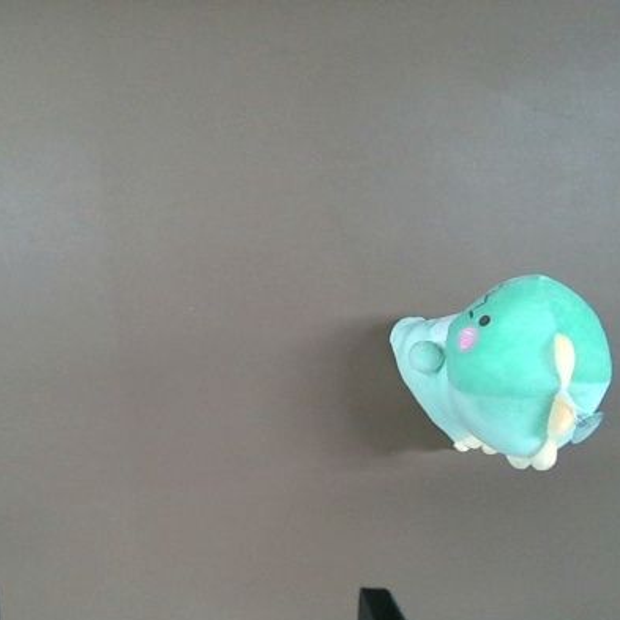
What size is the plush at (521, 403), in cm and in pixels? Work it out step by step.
Real size ≈ 12.4 cm
Edge pixels: (482, 297), (545, 468)
Apparent size = √((545 - 482)² + (468 - 297)²) = 182 px
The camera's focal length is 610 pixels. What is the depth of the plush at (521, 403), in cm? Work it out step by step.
Depth = focal length · real size / apparent size = 610 · 12.4 / 182 = 41.6 cm
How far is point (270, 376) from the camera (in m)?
0.57
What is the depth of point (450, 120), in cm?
53.5
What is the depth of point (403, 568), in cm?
60.4
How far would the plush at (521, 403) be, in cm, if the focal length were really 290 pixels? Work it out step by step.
Depth = focal length · real size / apparent size = 290 · 12.4 / 182 = 19.8 cm
